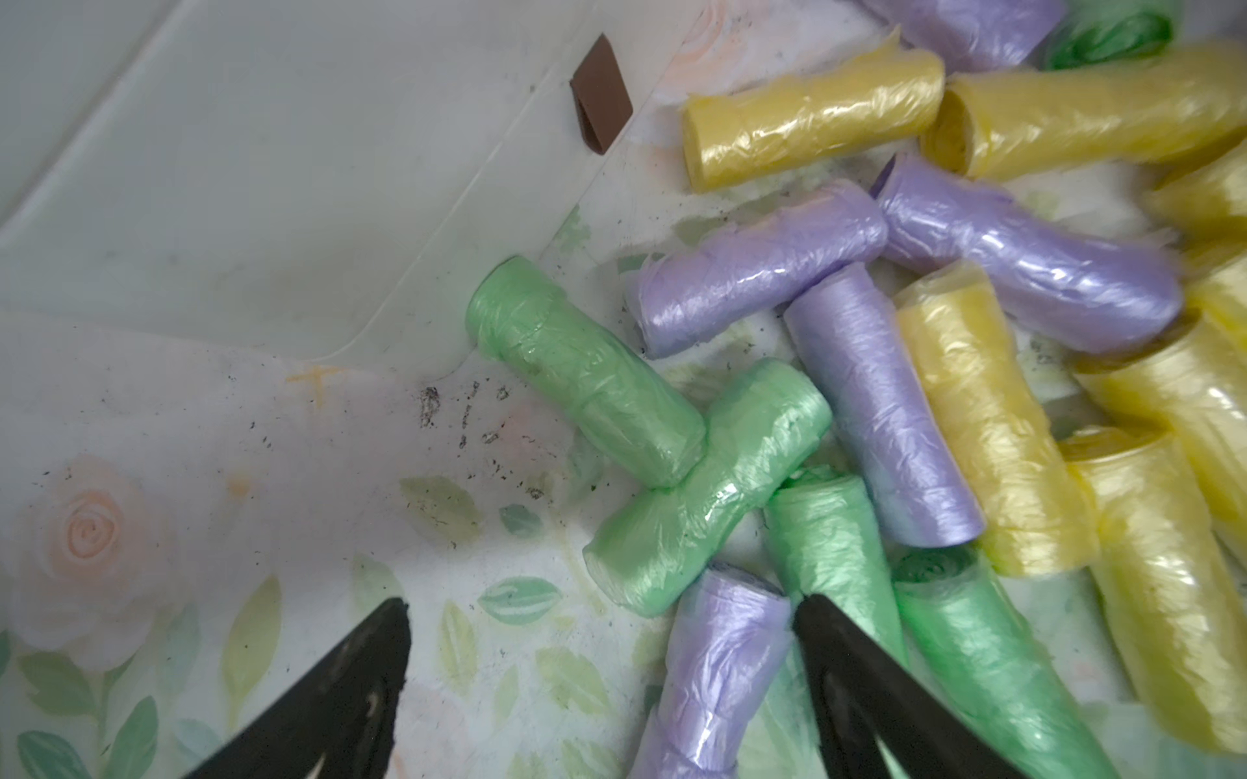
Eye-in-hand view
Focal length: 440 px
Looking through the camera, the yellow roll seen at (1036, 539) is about 16.0 centimetres away.
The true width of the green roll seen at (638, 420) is 3.5 centimetres.
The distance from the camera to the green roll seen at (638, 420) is 17.2 centimetres.
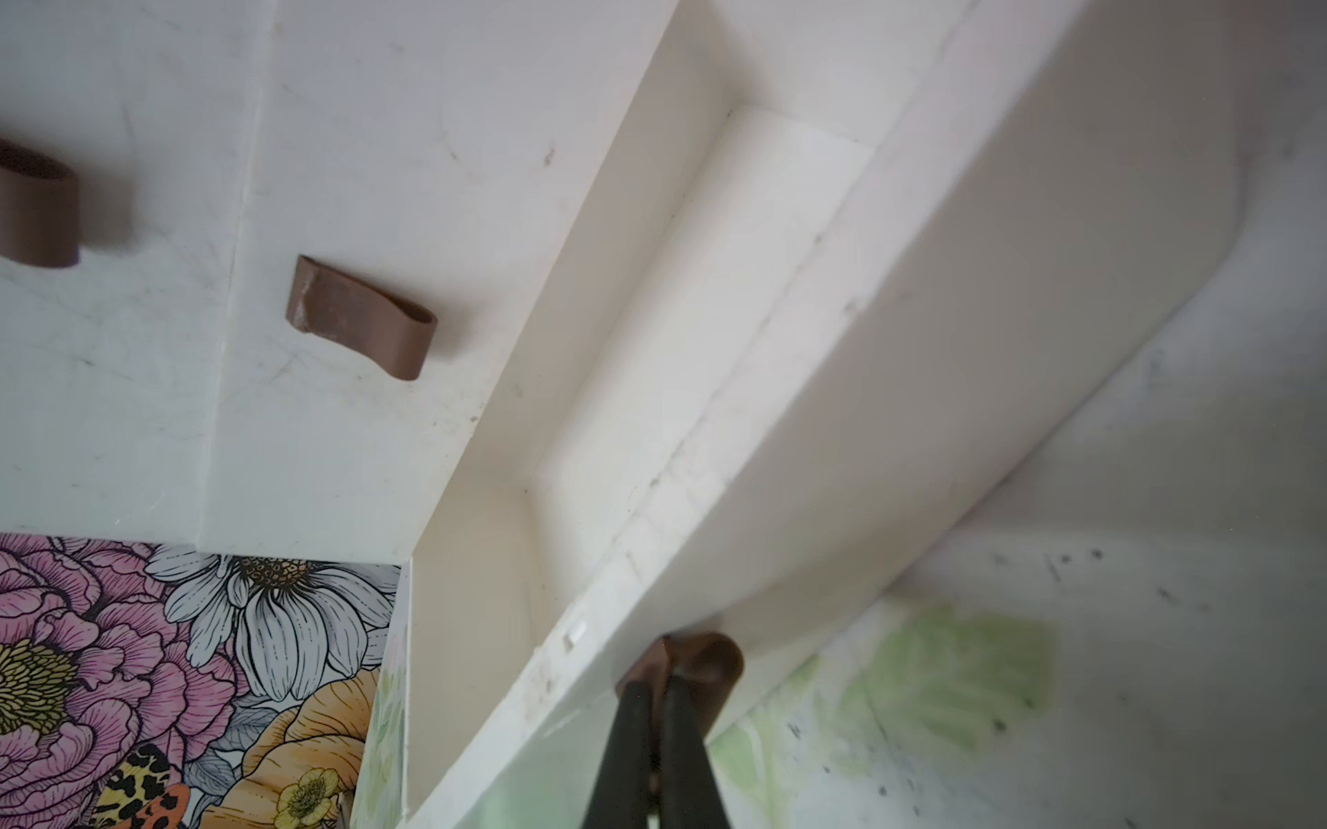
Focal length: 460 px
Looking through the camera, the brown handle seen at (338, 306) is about 12.6 centimetres away.
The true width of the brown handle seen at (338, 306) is 1.8 centimetres.
